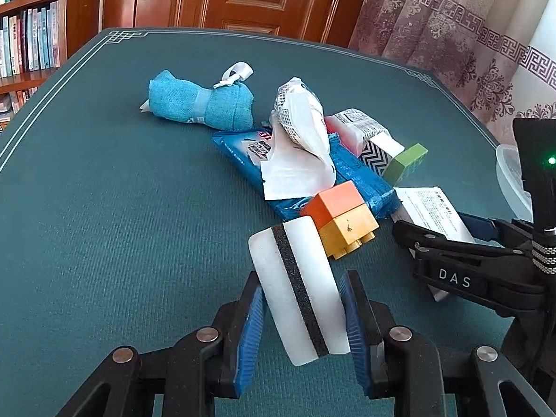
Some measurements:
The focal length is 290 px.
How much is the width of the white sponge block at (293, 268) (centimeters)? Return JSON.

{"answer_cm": 2.8}

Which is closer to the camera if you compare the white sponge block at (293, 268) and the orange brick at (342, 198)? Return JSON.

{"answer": "white sponge block"}

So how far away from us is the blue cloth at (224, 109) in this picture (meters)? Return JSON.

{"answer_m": 0.243}

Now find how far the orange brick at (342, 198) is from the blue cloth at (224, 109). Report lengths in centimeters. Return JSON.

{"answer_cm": 13.7}

